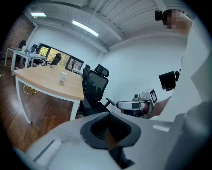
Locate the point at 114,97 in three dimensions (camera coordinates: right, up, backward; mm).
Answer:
(178, -282, -1129)

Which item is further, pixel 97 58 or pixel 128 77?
pixel 97 58

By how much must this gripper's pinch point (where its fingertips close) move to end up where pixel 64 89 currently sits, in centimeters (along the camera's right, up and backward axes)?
(-38.2, 2.2, -25.4)

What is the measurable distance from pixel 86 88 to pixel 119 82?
2.445 ft

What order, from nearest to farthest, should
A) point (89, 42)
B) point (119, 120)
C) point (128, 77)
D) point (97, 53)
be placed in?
point (119, 120) → point (128, 77) → point (89, 42) → point (97, 53)

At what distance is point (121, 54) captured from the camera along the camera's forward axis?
147.6 cm

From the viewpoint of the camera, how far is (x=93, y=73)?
0.854 metres

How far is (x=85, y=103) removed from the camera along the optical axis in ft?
1.751

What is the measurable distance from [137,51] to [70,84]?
1.530 metres

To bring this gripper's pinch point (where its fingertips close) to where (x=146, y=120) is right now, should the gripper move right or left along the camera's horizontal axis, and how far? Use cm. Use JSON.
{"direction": "right", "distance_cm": 5.6}

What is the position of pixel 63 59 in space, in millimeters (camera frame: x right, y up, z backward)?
(-2625, 1589, -2292)

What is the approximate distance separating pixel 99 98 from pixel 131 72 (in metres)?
0.892

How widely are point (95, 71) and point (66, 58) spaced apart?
300.7cm

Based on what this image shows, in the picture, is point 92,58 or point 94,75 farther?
point 92,58

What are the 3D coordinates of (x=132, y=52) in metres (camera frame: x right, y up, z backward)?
(0.696, 0.865, -1.099)

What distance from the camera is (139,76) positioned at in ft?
2.708

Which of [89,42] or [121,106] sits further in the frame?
[89,42]

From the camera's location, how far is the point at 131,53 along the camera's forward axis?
1145 millimetres

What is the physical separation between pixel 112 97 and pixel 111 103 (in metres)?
0.282

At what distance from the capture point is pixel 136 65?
93.4cm

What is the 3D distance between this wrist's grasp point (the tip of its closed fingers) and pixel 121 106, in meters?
0.064

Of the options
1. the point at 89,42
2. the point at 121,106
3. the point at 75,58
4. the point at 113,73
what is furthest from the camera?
the point at 75,58

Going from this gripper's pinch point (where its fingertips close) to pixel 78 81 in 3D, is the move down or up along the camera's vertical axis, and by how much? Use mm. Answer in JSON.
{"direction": "up", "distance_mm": 114}

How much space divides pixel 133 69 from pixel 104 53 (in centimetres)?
241.9

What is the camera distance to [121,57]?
1395 mm

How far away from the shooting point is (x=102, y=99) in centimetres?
145.0

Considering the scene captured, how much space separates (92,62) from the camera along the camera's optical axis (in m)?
2.930
